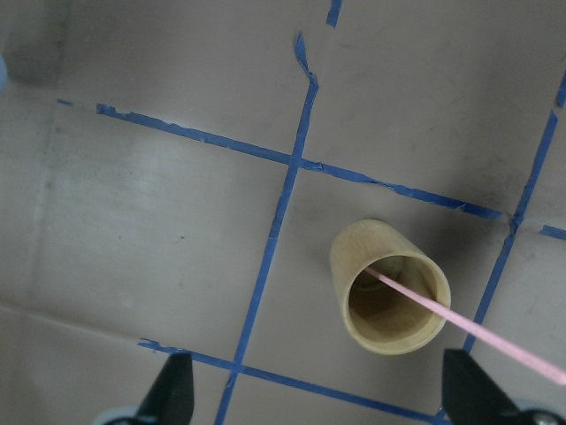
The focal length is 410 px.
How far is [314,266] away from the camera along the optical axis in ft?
1.436

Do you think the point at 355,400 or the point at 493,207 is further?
the point at 355,400

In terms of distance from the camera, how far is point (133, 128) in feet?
1.366

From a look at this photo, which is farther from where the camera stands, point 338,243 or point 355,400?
point 355,400

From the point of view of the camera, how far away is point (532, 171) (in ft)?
1.357

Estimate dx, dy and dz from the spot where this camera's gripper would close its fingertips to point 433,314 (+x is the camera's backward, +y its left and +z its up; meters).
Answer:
(-0.158, -0.103, -0.022)

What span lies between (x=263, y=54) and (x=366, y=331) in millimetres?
275

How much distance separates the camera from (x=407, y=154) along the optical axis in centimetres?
41.4

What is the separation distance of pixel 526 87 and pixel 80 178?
460 millimetres

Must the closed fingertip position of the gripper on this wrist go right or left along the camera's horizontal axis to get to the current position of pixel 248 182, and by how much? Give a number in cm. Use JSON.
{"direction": "left", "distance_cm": 5.2}

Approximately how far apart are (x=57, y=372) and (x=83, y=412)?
0.057 m

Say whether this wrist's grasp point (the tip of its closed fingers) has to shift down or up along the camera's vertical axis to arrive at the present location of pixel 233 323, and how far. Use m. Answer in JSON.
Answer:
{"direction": "down", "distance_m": 0.066}

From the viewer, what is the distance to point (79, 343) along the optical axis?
460 mm

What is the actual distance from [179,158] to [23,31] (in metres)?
0.197

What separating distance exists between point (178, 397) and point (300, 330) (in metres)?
0.338

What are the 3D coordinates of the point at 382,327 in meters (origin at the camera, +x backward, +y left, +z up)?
(-0.350, -0.081, -0.100)

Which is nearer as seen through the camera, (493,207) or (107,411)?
(493,207)

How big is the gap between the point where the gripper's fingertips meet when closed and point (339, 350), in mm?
313

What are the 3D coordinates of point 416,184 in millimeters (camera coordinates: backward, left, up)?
(-419, -132, 26)

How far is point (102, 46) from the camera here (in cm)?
40.3

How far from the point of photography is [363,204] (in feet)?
1.392

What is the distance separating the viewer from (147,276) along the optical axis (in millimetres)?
444

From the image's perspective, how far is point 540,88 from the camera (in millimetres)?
399

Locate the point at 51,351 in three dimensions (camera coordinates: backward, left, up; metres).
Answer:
(-0.463, 0.269, -0.161)

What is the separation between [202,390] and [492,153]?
1.330ft
